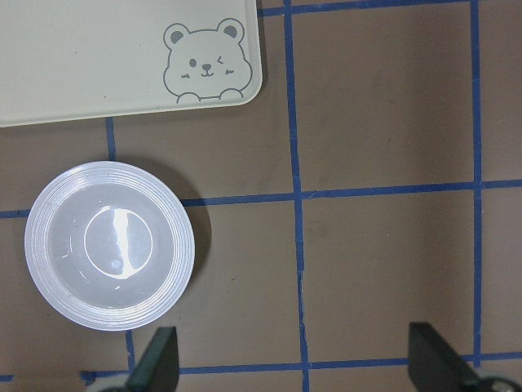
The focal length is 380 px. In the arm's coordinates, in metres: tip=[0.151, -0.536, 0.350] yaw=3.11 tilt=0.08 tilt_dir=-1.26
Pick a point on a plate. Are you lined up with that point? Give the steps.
Plate: at (109, 236)
Going straight down, the gripper lands at: (280, 230)
Error right in the picture ≈ -0.232 m
Error up in the picture ≈ -0.002 m
Picture right, in the arm's axes = (cos(yaw), sin(yaw)) = (cos(3.11), sin(3.11)) = (-1.000, 0.032)
Picture up, in the arm's axes = (-sin(yaw), cos(yaw)) = (-0.032, -1.000)
Move = error right · picture right + error up · picture up = -0.232 · (-1.000, 0.032) + (-0.002) · (-0.032, -1.000) = (0.232, -0.005) m
Target = tip + move = (0.151, -0.536) + (0.232, -0.005) = (0.383, -0.541) m
Distance to move = √(0.232² + (-0.005)²) = 0.232 m
Lined up (within 0.02 m)? 0.232 ≥ 0.02, so no
